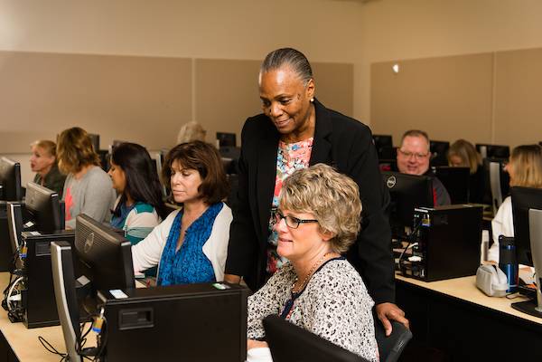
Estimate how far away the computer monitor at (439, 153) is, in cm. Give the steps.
Endpoints: (439, 140), (439, 166)
Actual span ≈ 30.7 cm
Span in the image = 166 − 140 = 26 px
Focal length ≈ 720 px
Distance = focal length × actual span / span in the image = 720 × 30.7 / 26 = 850.2 cm
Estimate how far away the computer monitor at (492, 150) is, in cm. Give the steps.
Endpoints: (476, 148), (510, 151)
Actual span ≈ 37.9 cm
Span in the image = √((510 − 476)² + (151 − 148)²) = 34 px
Distance = focal length × actual span / span in the image = 720 × 37.9 / 34 = 802.6 cm
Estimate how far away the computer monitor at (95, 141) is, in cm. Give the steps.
Endpoints: (92, 133), (98, 152)
Actual span ≈ 20.6 cm
Span in the image = √((98 − 92)² + (152 − 133)²) = 20 px
Distance = focal length × actual span / span in the image = 720 × 20.6 / 20 = 741.6 cm
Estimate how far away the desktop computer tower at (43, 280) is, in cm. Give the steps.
Endpoints: (49, 234), (47, 326)
Actual span ≈ 32.8 cm
Span in the image = √((49 − 47)² + (326 − 234)²) = 92 px
Distance = focal length × actual span / span in the image = 720 × 32.8 / 92 = 256.7 cm
